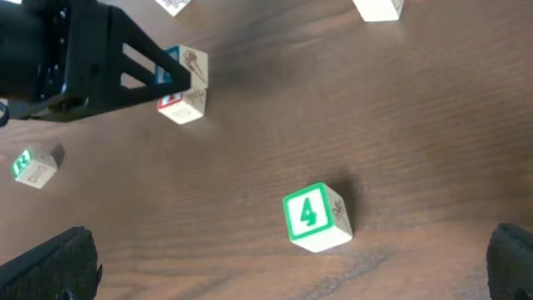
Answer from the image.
approach-axis distance from the gripper tips to the block at pixel [319, 228] (millimeters) = 115
the block at pixel [319, 228] left/right of gripper = right
